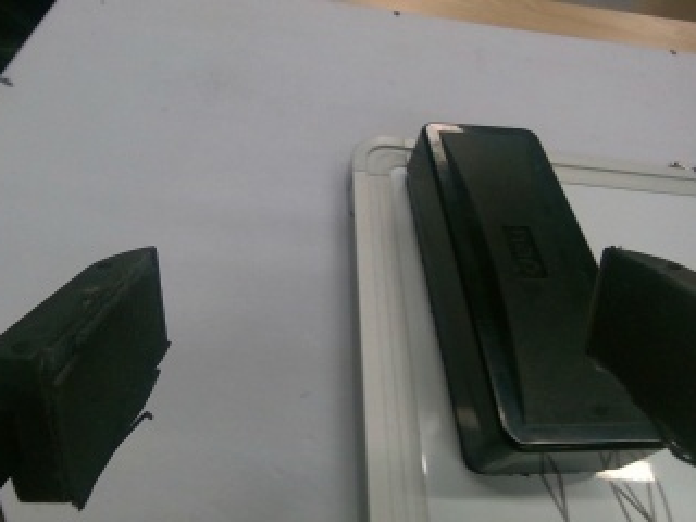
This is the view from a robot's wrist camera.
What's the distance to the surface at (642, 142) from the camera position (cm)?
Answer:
27.1
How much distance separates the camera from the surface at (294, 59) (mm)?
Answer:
266
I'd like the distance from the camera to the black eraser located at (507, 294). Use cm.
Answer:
14.6
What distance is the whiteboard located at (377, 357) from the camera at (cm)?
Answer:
15.8
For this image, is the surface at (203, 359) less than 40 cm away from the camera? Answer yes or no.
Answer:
yes
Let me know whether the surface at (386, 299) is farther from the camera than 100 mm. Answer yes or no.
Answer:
yes
